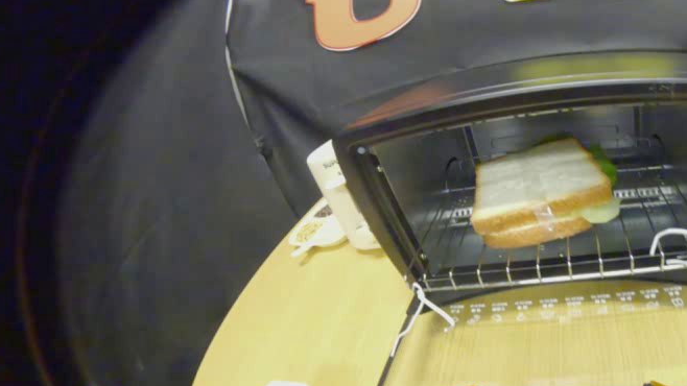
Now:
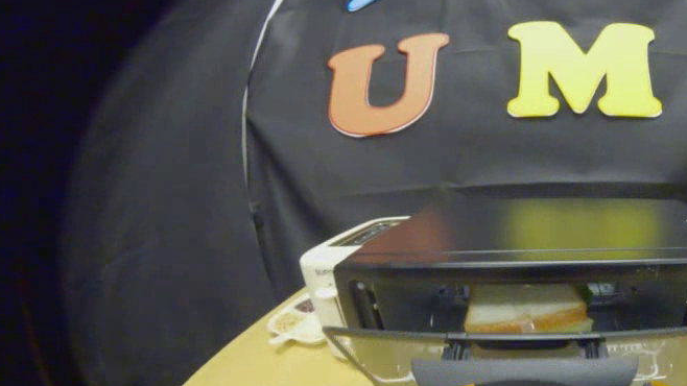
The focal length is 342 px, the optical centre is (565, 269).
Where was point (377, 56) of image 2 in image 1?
out of view
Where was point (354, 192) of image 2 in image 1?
[356, 98]
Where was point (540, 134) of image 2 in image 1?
[540, 13]
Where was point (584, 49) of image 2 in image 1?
out of view
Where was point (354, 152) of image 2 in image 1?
[350, 63]
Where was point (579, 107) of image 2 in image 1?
out of view
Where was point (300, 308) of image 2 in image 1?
[319, 215]
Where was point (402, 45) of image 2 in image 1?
out of view
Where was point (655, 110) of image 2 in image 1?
out of view
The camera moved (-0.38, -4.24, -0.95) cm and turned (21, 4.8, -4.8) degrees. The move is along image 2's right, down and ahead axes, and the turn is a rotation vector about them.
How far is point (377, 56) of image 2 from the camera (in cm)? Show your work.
Same point in image 1: out of view, so can't triangulate
Estimated depth ≈ 57.3 cm
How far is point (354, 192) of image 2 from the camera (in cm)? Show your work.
Same point in image 1: (356, 98)
Lens distortion: too large to triangulate
Estimated depth ≈ 63.9 cm
